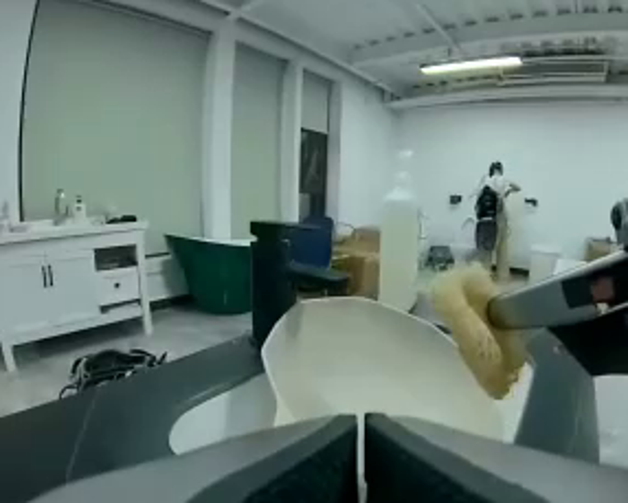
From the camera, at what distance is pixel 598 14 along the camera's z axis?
1.994 meters

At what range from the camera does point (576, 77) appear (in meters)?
2.937

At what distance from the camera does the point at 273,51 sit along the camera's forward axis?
344.2 cm

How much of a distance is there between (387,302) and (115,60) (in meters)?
3.086

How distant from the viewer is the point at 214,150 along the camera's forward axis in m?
3.088

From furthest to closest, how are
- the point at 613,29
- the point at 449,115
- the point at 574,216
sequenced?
the point at 449,115 → the point at 574,216 → the point at 613,29

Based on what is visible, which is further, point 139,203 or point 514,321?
point 139,203

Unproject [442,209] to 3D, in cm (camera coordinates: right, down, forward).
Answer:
(195.3, -64.7, 478.0)

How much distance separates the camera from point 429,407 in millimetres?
424

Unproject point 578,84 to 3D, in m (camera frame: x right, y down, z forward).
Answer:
(3.209, -2.106, 3.070)

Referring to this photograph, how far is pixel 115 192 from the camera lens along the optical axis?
2597mm

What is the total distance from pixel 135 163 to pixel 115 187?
10.78 inches

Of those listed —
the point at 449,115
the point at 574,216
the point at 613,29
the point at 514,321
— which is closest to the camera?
the point at 514,321

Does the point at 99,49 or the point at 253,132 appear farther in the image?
the point at 253,132

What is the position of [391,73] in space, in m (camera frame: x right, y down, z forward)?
(1.086, -2.599, 4.371)

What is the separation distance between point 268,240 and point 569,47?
445.0 cm

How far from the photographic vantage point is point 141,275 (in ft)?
7.399

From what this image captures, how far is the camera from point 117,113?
2.512m

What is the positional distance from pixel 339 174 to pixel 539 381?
4247 mm

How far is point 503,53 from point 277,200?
10.988ft

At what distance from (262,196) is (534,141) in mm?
3652

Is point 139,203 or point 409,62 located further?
point 409,62

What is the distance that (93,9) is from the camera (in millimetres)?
2159
